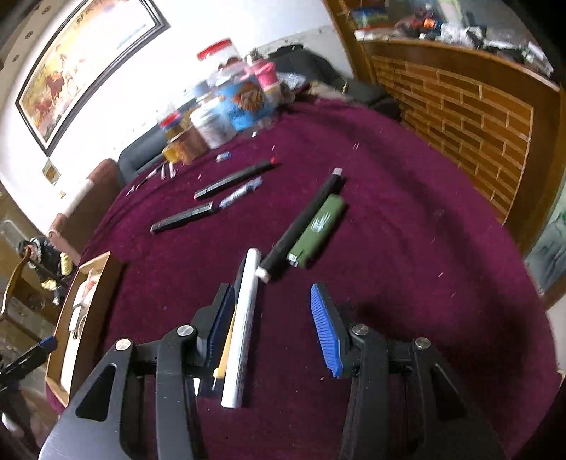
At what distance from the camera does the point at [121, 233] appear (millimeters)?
Approx. 440 millimeters.
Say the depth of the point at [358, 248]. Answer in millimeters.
Approx. 171 millimeters.
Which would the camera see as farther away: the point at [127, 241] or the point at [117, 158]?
The point at [117, 158].
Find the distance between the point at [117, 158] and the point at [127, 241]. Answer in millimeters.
Approx. 1778 millimeters.
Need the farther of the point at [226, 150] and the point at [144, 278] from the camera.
The point at [226, 150].
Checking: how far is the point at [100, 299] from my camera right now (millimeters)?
Approx. 261 millimeters.
